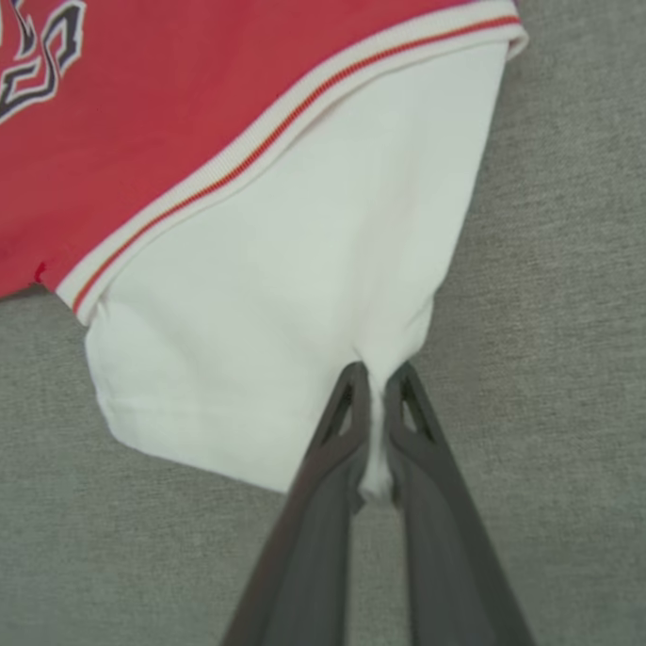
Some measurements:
1. What's the real length of the white sleeve fabric at [281, 288], longest dimension (cm)? Format: JSON
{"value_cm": 13.6}
2. Pick the farther one: the garment at [55, 123] or the white sleeve fabric at [281, 288]. Format: JSON
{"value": "garment"}
